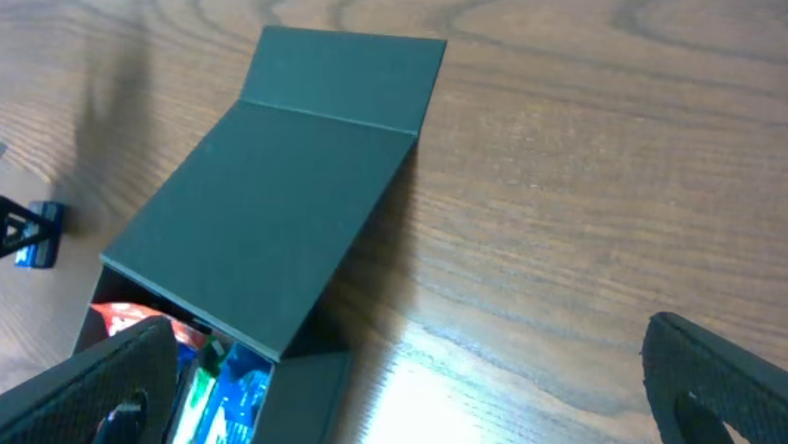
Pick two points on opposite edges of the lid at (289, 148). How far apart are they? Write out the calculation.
Physical size ≈ 25.4 cm
Edges: (190, 308), (360, 34)
Size in pixels = √((360 − 190)² + (308 − 34)²) = 322 px
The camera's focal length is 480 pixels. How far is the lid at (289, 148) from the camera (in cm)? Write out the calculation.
Distance = focal length × physical size ÷ size in pixels = 480 × 25.4 ÷ 322 = 37.9 cm
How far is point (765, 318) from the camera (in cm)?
24.7
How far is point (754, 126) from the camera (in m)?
0.268
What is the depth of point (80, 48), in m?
0.628
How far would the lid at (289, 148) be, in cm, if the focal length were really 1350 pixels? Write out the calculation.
Distance = focal length × physical size ÷ size in pixels = 1350 × 25.4 ÷ 322 = 106.5 cm
